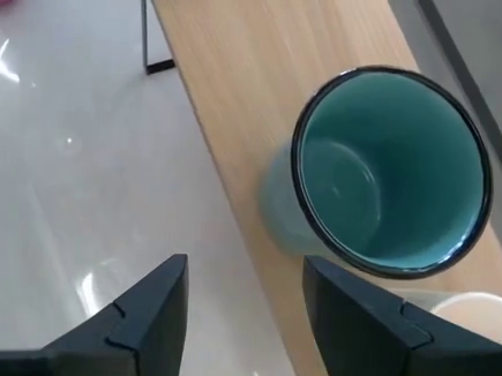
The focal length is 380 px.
Quick one, camera's view: which side of the teal mug near (389, 173) is closer to the gripper, left or right?
Answer:
Left
Suppose a pointer is wrongly resting on the cream mug near (482, 317) instead of the teal mug near (389, 173). To fix it, should it slide left or right in the picture?
Answer:
Left
In a coordinate system for this image where y increases upward, would the cream mug near (482, 317) get a higher y value than the teal mug near (389, 173)?
Answer:
No
In the camera's view, which direction should the gripper travel to get farther from the cream mug near (482, 317), left or right?
Answer:
Left
Once the picture is rotated 180 degrees, which would have the larger top-origin y pixel value, the teal mug near (389, 173) or the cream mug near (482, 317)?
Answer:
The teal mug
